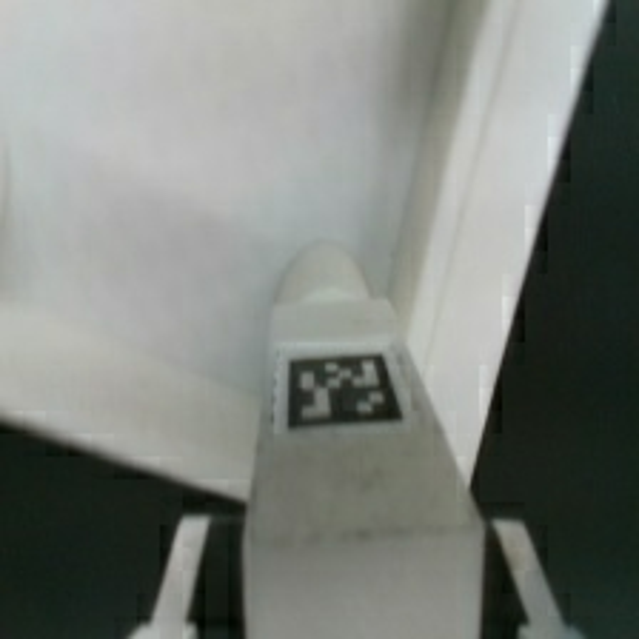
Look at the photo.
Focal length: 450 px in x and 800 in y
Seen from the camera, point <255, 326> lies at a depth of 15.2 centimetres.
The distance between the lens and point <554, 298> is 15.8 centimetres.
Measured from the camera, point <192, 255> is 14.5 centimetres away.
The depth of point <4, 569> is 16.3 centimetres.
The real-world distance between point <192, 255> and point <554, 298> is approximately 12.4 centimetres.
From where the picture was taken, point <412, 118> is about 14.2 centimetres away.
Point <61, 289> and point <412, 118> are 11.5 centimetres apart.
